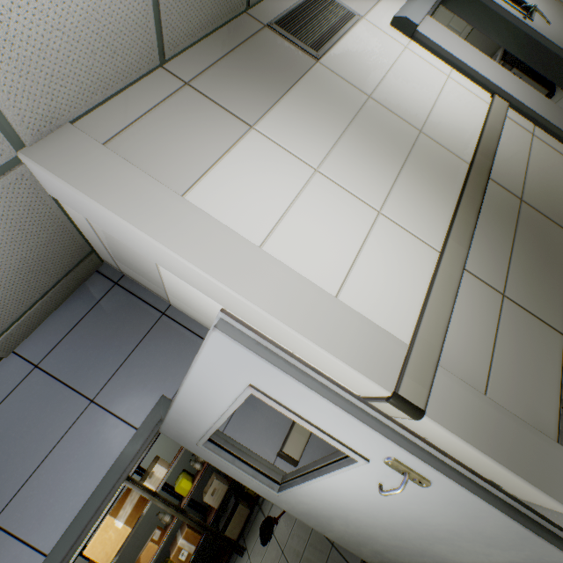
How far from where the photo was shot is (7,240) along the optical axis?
5.07ft

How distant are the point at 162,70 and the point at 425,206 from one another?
1.97 meters

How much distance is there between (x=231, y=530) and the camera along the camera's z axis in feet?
14.6

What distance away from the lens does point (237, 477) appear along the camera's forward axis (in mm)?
2055

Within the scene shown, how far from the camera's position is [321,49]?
2.32m

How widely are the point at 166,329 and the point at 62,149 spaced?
1496 mm

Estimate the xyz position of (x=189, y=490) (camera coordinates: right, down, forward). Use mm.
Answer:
(-1535, 3488, 4699)

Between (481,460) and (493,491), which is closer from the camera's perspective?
(493,491)

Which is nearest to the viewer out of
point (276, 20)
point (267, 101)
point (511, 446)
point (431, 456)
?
point (431, 456)

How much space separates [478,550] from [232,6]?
3713 mm

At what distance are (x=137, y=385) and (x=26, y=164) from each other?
1.65 meters

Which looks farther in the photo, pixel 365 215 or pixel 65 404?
pixel 65 404

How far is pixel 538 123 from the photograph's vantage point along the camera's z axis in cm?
280

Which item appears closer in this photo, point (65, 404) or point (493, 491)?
point (493, 491)

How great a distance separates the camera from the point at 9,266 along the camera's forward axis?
5.42 feet

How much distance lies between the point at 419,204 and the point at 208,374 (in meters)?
1.76

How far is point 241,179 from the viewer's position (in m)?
1.66

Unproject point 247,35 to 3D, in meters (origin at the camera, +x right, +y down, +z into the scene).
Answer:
(-0.26, -1.88, 2.15)

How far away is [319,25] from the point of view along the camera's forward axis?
2434mm

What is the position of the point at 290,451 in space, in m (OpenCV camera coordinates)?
(0.08, 1.39, 2.30)

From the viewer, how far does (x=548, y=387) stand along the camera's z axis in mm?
1707

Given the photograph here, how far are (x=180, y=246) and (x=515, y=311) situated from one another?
213 centimetres

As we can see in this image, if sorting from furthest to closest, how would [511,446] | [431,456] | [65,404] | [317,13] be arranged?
[317,13], [65,404], [511,446], [431,456]
